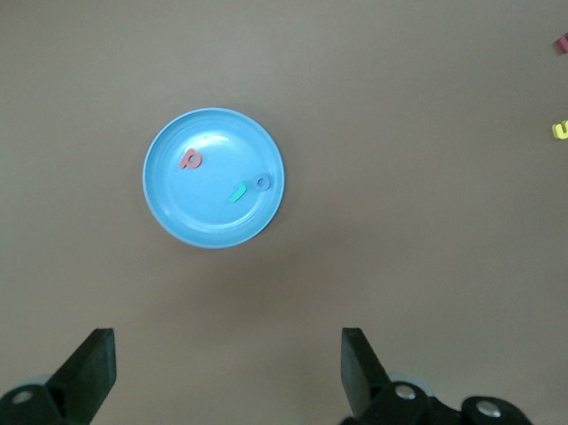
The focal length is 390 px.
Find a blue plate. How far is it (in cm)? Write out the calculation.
Location: (202, 218)
Edges: (143, 178), (284, 178)
Size in the image = 284 - 143 = 141 px
True size: about 19.9 cm
Distance = focal length * true size / size in the image = 390 * 19.9 / 141 = 55.0 cm
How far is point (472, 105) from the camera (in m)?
0.552
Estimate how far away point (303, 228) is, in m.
0.574
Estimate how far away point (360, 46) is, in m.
0.537
